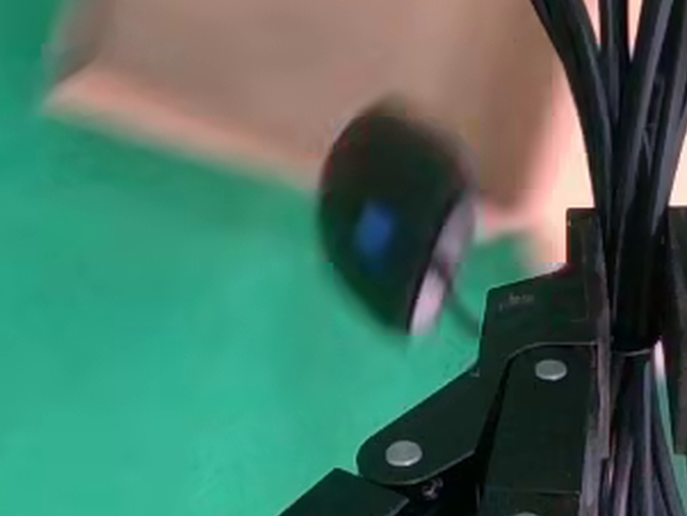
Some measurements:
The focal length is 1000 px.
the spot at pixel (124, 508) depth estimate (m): 0.360
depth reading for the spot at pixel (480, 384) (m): 0.113
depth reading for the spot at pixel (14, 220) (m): 0.349
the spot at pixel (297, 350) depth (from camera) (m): 0.374
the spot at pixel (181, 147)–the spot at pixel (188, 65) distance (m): 0.028
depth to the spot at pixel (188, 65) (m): 0.361
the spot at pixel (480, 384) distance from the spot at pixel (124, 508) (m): 0.270
